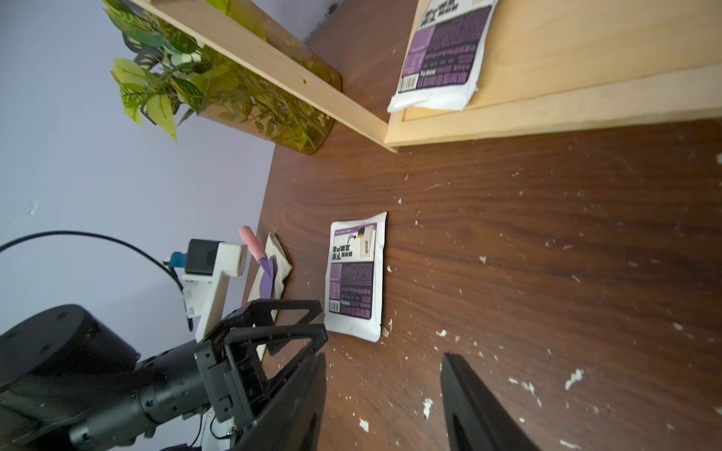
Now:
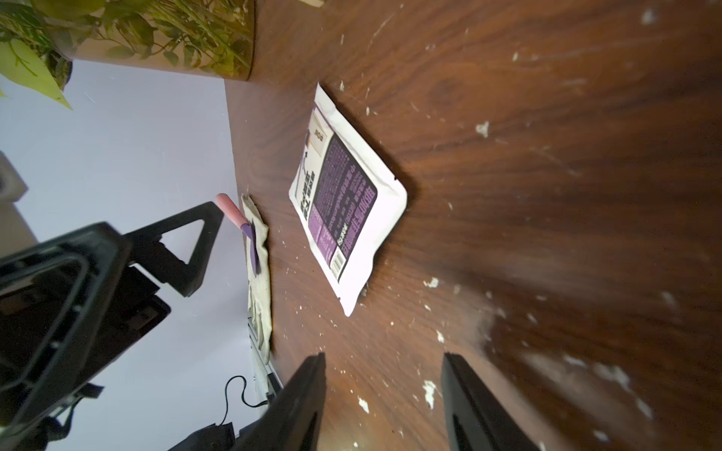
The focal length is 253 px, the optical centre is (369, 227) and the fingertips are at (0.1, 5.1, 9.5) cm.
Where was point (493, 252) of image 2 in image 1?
[480, 320]
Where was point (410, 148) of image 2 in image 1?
[441, 253]
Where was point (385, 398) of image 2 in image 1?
[388, 416]
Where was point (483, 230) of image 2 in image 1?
[476, 308]
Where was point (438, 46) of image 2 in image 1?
[466, 212]
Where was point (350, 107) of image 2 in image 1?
[403, 215]
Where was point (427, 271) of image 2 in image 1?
[439, 326]
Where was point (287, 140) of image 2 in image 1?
[338, 212]
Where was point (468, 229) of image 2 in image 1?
[468, 306]
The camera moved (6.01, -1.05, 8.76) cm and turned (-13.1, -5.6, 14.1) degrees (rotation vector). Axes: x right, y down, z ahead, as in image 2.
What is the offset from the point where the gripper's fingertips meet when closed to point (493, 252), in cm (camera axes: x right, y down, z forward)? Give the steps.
Same point in image 1: (480, 320)
Lens distortion: small, but non-square pixels can throw off triangulation
Depth ≈ 9.3 cm
Right of the camera = (x - centre x) · depth / focal length = (493 - 369) · 9.3 / 253 = 4.6 cm
Down from the camera = (y - centre y) · depth / focal length = (252 - 227) · 9.3 / 253 = 0.9 cm
Offset = (right, down, depth) - fingertips = (4.6, 0.9, 9.3) - (0.1, 5.1, 9.5) = (4.5, -4.2, -0.2) cm
Is that point where the fingertips would close? no
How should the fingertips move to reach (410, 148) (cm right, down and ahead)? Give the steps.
Same point in image 1: (441, 253)
Lens distortion: small
Corrected for the turn = (441, 253) rotated by (13.1, 5.6, -14.1) degrees = (467, 173)
Shift in x = 467 - 410 = 57 px
Pixels from centre = 467 - 369 = 98 px
Depth = (focal length · move right - pixels from centre · move ahead) / shift = (253 · 6.01 - 98 · 8.76) / 57 = (1520.53 - 858.48) / 57 = 662.05 / 57 = 11.6 cm
Right of the camera ≈ 1.9 cm
Down from the camera ≈ -3.4 cm
Offset = (right, down, depth) - fingertips = (1.9, -3.4, 11.6) - (0.1, 5.1, 9.5) = (1.8, -8.5, 2.1) cm
Is that point where the fingertips would close? no
